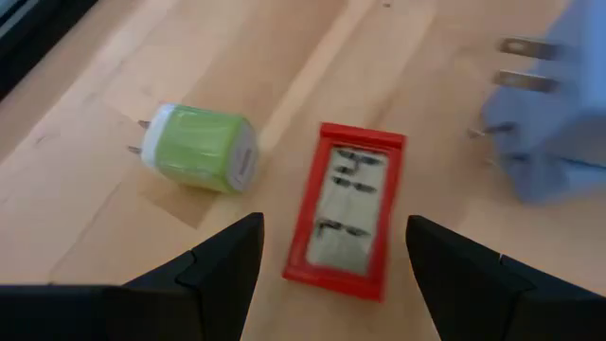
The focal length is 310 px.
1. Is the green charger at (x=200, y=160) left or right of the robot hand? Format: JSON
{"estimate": "left"}
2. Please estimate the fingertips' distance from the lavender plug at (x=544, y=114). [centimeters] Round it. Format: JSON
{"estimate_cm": 8}
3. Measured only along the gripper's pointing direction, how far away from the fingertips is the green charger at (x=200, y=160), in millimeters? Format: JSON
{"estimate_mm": 13}
